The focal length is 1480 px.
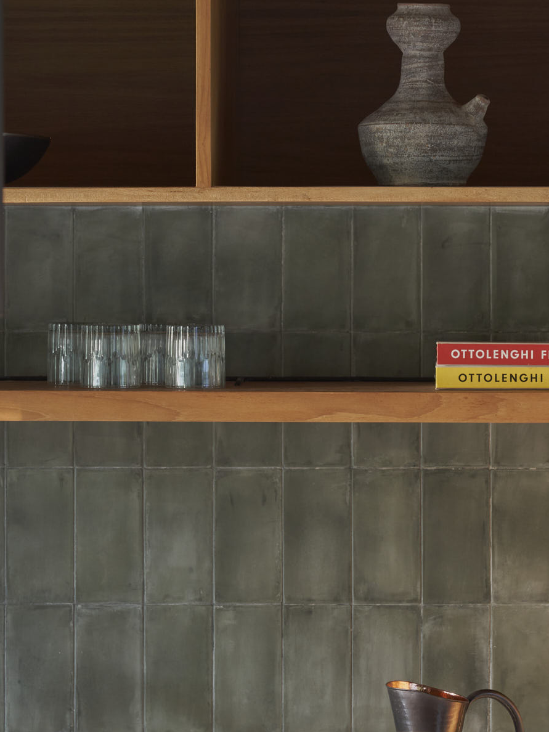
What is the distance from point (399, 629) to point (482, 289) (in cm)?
58

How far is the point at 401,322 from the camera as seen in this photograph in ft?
8.05

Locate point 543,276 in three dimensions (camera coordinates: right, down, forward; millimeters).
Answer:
(445, -148, 2433)

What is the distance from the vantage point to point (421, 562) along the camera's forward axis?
96.6 inches

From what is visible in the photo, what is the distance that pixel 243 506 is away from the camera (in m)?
2.47

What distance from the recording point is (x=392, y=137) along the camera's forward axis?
212 centimetres

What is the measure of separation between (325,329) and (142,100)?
0.48m

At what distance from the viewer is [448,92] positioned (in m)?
2.34

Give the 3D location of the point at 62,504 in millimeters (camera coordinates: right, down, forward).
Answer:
(-351, 230, 2488)

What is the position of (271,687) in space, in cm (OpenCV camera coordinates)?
(0, 53, 247)

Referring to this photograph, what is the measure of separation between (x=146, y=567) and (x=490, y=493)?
22.9 inches

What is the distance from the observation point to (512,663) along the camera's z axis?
2.45m

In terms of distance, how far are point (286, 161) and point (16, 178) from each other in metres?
0.45

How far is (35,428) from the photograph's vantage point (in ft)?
8.16

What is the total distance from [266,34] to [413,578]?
3.04ft

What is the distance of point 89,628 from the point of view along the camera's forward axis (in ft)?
8.17

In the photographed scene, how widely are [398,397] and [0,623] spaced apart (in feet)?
2.70

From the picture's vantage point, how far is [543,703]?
8.02ft
